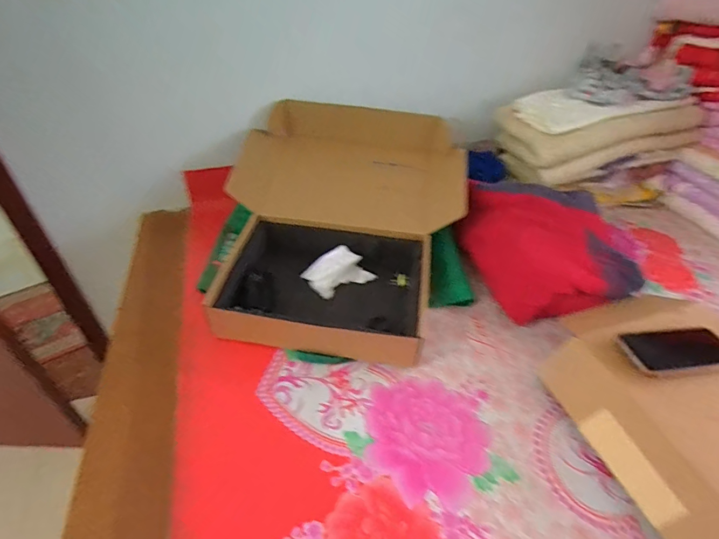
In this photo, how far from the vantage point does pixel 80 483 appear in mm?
526

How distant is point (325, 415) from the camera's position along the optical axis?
0.624 meters

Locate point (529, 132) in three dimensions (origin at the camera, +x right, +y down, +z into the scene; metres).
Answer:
(0.367, -0.296, 0.909)

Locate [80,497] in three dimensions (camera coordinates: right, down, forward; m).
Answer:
(-0.342, 0.279, 0.513)

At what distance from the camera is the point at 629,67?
0.981 metres

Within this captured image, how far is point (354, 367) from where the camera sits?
690mm

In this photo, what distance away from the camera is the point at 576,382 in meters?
0.620

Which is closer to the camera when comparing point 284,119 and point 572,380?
point 572,380

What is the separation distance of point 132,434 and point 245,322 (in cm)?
21.6

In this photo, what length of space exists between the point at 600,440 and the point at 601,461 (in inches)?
1.14

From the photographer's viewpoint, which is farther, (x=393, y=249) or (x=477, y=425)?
(x=393, y=249)

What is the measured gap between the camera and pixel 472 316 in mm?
752

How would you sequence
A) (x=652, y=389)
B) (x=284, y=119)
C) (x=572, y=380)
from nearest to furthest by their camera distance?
(x=652, y=389), (x=572, y=380), (x=284, y=119)

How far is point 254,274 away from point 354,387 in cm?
26.8

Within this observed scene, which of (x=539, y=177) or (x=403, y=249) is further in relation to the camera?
(x=539, y=177)

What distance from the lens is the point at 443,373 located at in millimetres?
683

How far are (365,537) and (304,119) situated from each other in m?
0.779

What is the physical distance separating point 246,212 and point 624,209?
34.52 inches

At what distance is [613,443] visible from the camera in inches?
21.52

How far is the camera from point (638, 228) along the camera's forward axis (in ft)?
3.074

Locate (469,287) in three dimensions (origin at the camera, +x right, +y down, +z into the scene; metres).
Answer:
(0.201, 0.032, 0.764)

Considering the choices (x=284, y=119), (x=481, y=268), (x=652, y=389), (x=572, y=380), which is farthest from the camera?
(x=284, y=119)

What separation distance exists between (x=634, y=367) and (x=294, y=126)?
2.507 ft
